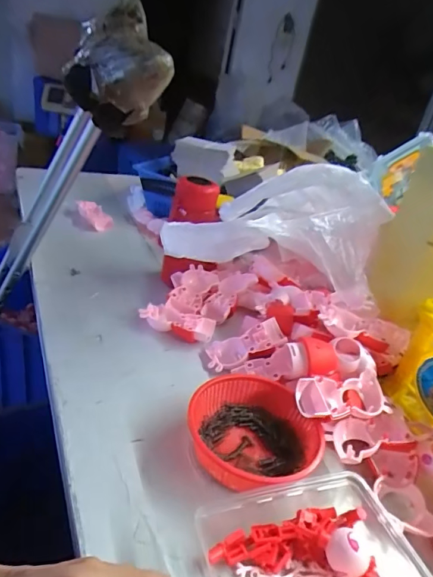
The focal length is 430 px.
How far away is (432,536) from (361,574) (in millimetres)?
94

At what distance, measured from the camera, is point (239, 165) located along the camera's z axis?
102.2cm

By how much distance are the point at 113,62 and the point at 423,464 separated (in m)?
0.544

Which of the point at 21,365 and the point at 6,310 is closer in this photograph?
the point at 21,365

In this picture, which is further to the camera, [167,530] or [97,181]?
[97,181]

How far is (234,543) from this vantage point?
0.355 meters

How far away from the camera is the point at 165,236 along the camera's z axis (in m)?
0.597

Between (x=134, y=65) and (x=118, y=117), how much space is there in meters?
0.068

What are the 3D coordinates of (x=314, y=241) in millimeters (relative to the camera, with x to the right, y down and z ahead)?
(132, -63, 583)

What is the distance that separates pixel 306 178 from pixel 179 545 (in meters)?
0.486

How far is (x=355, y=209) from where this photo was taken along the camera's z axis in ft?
1.991

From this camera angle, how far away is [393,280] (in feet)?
2.073

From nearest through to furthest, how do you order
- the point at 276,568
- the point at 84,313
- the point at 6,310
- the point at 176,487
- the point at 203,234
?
the point at 276,568 → the point at 176,487 → the point at 203,234 → the point at 84,313 → the point at 6,310

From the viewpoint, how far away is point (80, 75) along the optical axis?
0.505 m

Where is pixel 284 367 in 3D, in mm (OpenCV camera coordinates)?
(83, 97, 535)

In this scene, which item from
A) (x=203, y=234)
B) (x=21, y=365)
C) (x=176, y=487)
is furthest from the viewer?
(x=21, y=365)

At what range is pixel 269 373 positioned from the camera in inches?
20.84

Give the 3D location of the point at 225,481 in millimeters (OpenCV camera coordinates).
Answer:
(8, 178, 402)

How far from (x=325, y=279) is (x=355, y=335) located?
0.750 ft

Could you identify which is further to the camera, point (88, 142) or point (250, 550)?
point (88, 142)

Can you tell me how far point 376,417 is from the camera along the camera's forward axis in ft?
1.560

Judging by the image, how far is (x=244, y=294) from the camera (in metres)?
0.719

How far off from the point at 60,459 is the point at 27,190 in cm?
84.0
